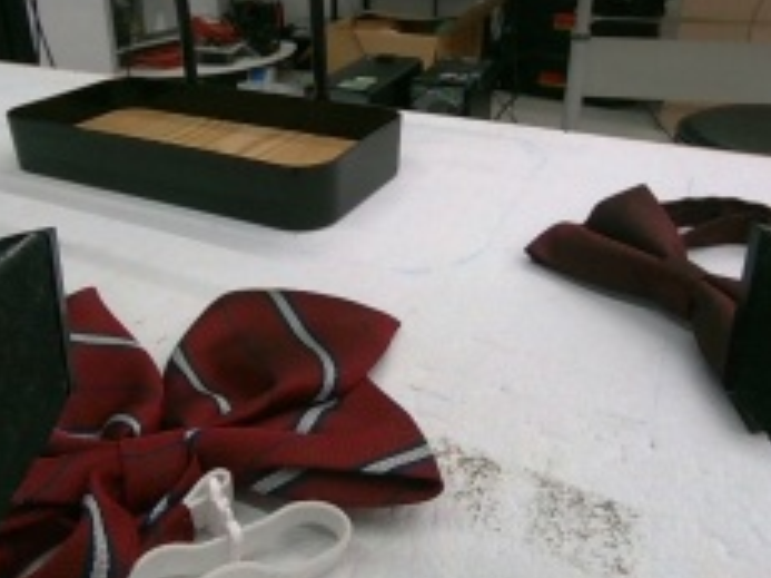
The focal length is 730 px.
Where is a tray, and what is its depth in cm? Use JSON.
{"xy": [312, 172], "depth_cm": 30.0}
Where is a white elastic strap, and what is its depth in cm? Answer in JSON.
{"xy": [215, 559], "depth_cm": 14.9}
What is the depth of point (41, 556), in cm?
15.6
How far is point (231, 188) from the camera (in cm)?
31.9
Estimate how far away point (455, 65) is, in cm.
193.3
